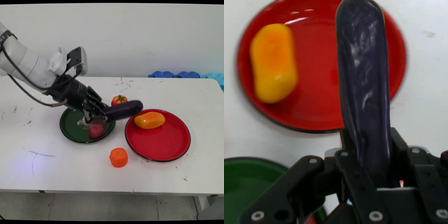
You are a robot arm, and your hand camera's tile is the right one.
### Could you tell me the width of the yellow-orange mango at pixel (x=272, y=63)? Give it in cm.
Just about 6.3 centimetres.

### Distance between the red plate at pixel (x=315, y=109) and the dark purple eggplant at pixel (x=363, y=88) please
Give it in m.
It's about 0.241 metres.

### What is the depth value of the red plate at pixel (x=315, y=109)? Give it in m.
The camera is 0.404 metres from the red plate at pixel (x=315, y=109).

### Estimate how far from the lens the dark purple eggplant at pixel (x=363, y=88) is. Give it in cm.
The depth is 16.6 centimetres.

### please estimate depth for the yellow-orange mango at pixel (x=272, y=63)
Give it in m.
Roughly 0.383 metres from the viewpoint.

